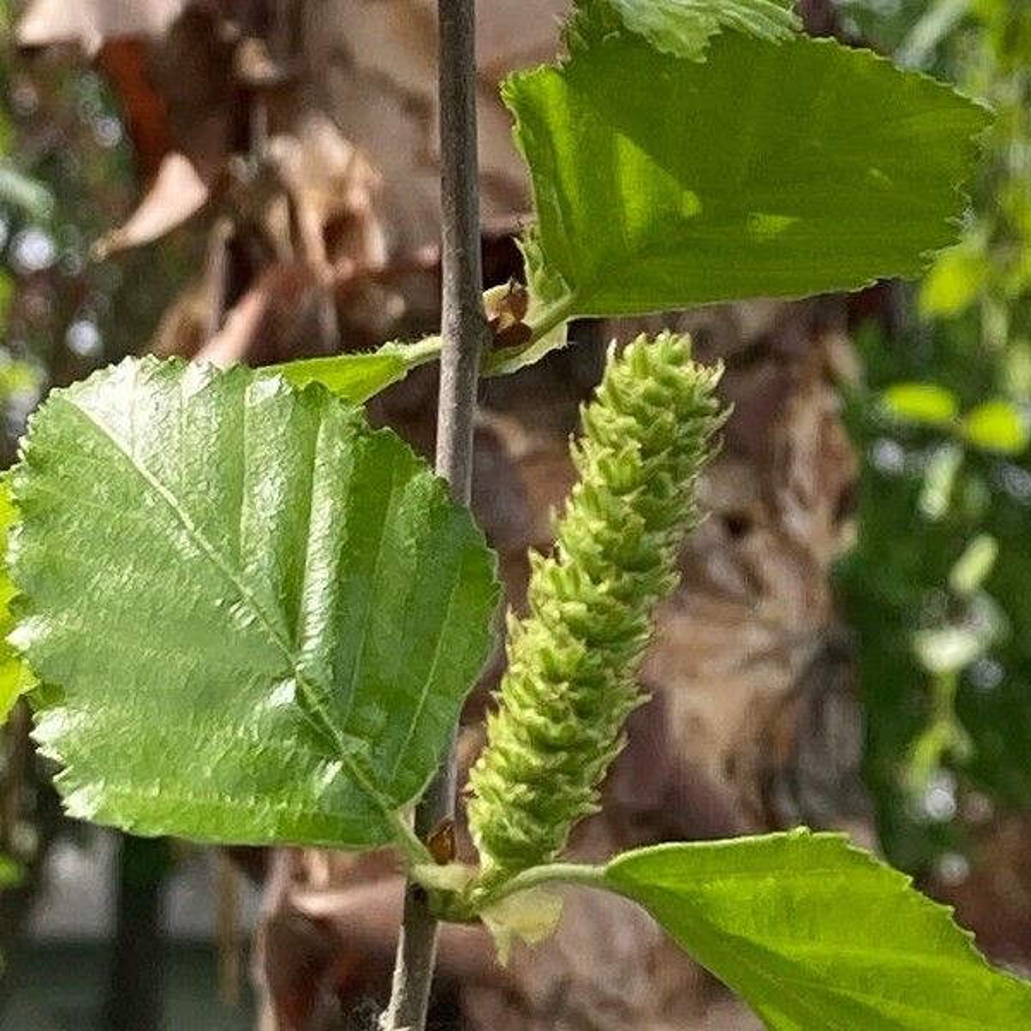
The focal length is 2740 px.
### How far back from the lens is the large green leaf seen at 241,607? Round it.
15 cm.

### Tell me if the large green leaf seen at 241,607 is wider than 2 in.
No

